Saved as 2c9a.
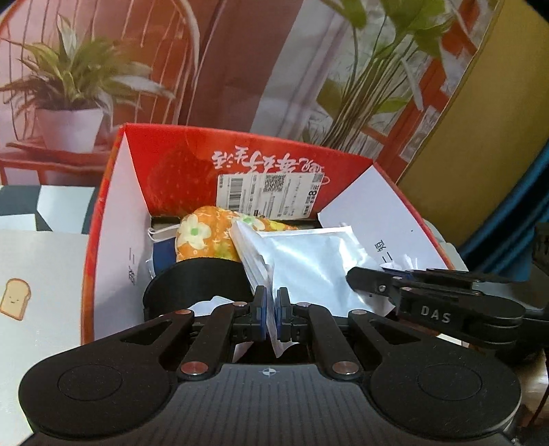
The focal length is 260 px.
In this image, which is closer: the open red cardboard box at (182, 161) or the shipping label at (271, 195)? The closer one is the open red cardboard box.
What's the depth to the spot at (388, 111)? Somewhere near 41.3 centimetres.
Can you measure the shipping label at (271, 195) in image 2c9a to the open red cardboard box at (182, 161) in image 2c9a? About 11.1 centimetres, straight-line.
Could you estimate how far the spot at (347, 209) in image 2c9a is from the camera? Around 31.9 centimetres.
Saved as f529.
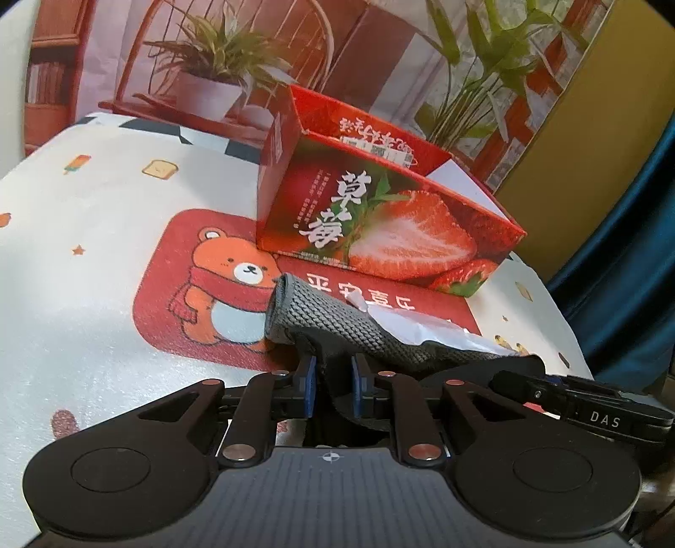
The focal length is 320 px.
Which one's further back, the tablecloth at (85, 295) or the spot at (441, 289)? The spot at (441, 289), it's more distant.
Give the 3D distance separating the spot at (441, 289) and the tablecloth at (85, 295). Approximately 37.9 centimetres.
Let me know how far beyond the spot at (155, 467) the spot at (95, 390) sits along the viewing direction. The spot at (95, 390) is 9.5 centimetres farther back.
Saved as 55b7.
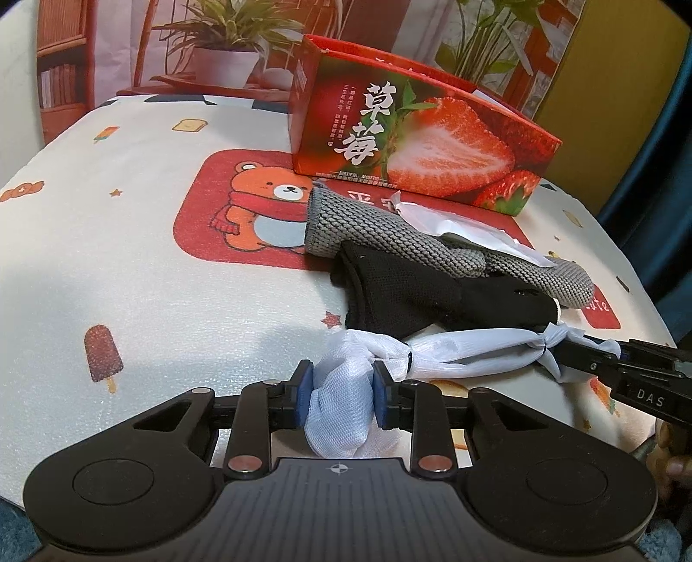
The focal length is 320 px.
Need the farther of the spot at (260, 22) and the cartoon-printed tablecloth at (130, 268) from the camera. The spot at (260, 22) is farther.
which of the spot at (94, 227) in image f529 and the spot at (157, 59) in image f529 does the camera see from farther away The spot at (157, 59) in image f529 is deeper.
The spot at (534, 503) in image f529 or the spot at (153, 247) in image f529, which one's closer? Should be the spot at (534, 503) in image f529.
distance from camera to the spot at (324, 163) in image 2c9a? About 28.2 centimetres.
